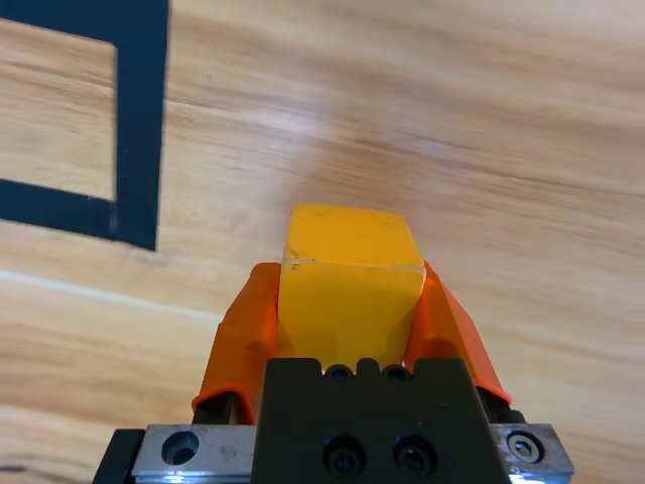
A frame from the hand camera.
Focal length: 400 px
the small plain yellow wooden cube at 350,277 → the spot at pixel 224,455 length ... 0.060m.
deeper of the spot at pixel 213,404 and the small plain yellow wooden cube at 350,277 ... The small plain yellow wooden cube at 350,277.
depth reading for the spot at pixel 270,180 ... 0.164m.
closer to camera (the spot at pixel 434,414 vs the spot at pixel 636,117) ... The spot at pixel 434,414.
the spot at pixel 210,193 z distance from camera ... 0.167m.
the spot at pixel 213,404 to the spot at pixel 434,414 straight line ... 0.049m.
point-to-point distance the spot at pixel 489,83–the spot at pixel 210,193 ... 0.118m.
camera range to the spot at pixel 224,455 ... 0.075m.
